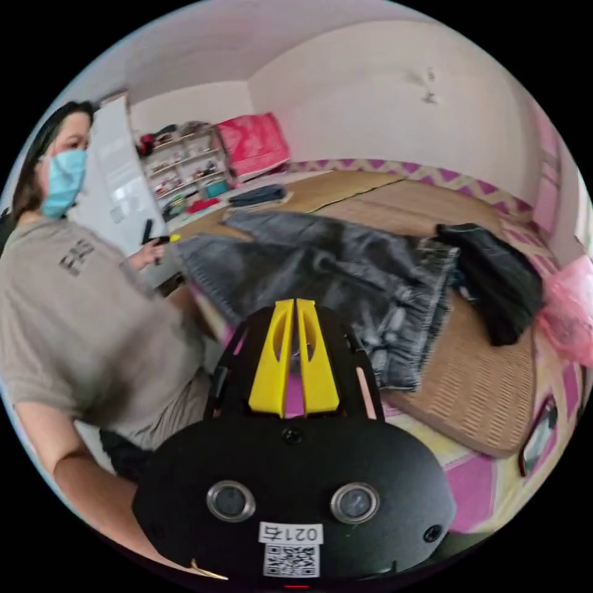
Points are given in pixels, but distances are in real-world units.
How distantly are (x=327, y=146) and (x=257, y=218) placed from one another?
235.3cm

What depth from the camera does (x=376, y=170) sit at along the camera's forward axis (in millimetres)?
1879

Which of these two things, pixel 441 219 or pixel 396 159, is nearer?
pixel 441 219

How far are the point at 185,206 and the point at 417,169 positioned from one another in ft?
11.904

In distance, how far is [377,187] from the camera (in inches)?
52.28

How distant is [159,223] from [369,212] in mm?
2972

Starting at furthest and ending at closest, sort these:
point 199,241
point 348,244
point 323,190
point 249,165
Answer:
point 249,165 > point 323,190 > point 199,241 > point 348,244

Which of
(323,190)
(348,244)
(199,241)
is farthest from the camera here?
(323,190)

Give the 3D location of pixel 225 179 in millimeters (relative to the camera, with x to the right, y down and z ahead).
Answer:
(-1461, -2434, 2787)

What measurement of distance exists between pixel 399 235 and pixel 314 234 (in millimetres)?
392

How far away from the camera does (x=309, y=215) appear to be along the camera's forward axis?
3.071ft

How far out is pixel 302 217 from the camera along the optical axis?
3.053 feet

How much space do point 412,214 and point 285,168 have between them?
3212 millimetres

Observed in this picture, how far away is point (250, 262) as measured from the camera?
663 millimetres

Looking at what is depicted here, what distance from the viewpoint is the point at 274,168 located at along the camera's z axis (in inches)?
112.60

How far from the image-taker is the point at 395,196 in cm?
111.0

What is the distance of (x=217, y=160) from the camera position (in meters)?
2.483

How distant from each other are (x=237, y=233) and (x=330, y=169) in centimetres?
243.1

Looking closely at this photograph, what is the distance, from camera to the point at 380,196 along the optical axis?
1.133m

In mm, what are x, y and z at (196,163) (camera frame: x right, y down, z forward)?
(-1949, -2618, 2327)

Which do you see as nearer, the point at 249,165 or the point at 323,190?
the point at 323,190

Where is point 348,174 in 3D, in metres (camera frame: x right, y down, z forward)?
(0.641, -1.681, 1.895)
